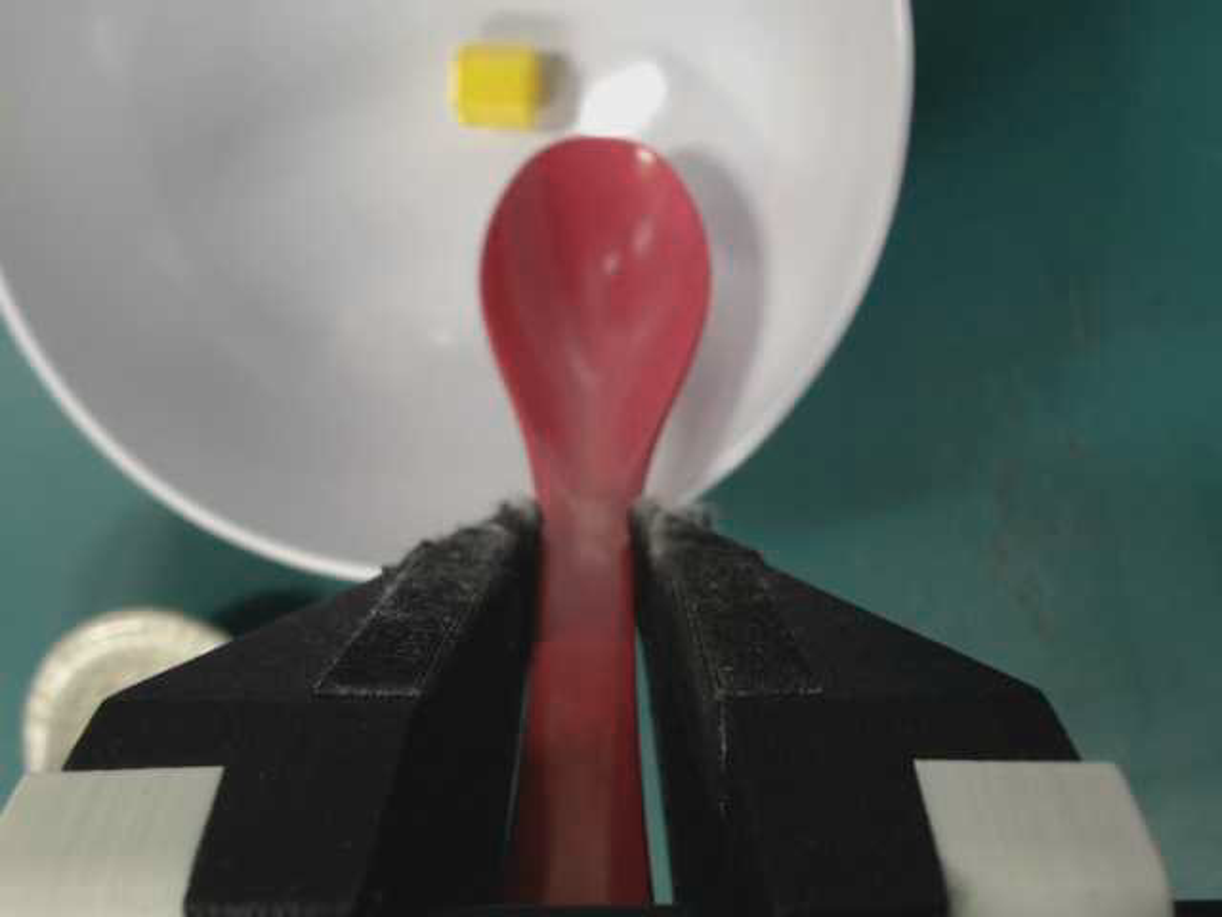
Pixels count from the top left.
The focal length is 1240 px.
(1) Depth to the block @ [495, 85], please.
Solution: Maybe 8.5 inches.
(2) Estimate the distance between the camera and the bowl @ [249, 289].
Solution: Approximately 8.9 inches.
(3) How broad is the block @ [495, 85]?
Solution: Around 0.7 inches across.
